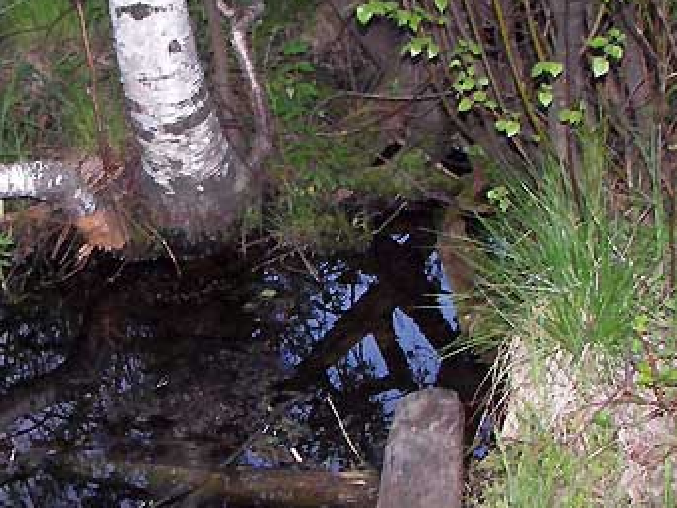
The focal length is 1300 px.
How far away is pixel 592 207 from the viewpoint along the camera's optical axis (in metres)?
4.09

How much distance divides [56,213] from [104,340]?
31.6 inches

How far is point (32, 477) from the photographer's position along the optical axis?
14.6ft

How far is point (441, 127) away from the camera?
254 inches

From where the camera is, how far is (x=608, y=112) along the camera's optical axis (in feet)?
14.1

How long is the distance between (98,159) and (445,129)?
171 centimetres

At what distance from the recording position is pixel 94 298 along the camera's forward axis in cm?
566

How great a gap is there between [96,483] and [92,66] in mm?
2229

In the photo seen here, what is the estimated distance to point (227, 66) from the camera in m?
6.08

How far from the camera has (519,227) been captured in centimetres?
493

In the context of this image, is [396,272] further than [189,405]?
Yes

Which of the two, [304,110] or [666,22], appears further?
[304,110]

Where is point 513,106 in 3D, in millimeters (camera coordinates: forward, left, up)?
(4863, -626, 537)

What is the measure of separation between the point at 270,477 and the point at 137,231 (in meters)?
1.93

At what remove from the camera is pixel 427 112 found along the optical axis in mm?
6381

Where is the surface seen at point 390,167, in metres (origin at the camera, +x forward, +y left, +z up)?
(6.21, -0.24, 0.41)

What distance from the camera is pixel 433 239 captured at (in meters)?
6.10

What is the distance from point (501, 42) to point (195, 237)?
180 centimetres

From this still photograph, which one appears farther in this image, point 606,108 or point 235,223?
point 235,223

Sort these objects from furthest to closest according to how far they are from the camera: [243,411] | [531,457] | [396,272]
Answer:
1. [396,272]
2. [243,411]
3. [531,457]

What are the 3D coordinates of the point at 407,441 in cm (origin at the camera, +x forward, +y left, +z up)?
(366, -19, -52)

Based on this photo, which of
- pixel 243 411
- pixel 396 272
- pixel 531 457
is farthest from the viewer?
pixel 396 272

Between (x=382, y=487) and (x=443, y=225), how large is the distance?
8.61 feet
